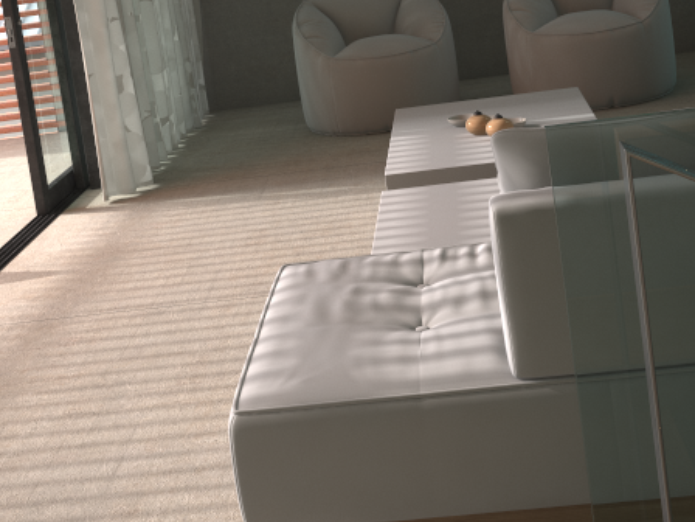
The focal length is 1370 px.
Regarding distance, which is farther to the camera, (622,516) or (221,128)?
(221,128)

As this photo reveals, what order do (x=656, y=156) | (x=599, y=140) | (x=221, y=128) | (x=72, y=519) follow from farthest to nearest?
1. (x=221, y=128)
2. (x=72, y=519)
3. (x=599, y=140)
4. (x=656, y=156)

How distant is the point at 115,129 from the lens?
22.2 ft

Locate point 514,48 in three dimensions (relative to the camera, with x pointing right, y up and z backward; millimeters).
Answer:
(924, 1164, -7527)

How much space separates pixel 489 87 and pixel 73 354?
4.47 meters

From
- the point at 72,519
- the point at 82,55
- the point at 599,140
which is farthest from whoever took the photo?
the point at 82,55

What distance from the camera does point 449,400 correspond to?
114 inches

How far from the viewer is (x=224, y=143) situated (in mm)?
7901

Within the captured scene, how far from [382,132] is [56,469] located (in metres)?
4.13

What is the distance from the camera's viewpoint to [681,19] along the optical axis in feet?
28.5

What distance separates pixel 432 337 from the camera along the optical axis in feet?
10.4

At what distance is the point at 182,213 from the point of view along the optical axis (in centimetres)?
637

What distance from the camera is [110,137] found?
6770 millimetres

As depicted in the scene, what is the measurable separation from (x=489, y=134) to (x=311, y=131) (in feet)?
7.49

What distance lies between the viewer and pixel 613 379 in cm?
244

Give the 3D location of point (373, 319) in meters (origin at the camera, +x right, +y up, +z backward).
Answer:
(0.06, -0.13, -3.33)

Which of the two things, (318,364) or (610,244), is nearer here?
(610,244)

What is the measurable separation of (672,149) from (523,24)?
5.29 m

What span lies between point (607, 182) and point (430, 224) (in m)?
2.30

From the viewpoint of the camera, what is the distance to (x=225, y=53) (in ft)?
29.4

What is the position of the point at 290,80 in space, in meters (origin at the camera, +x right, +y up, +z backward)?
(-0.37, 1.18, -8.98)

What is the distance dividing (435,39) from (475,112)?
1.81m

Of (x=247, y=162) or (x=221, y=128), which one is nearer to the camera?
(x=247, y=162)
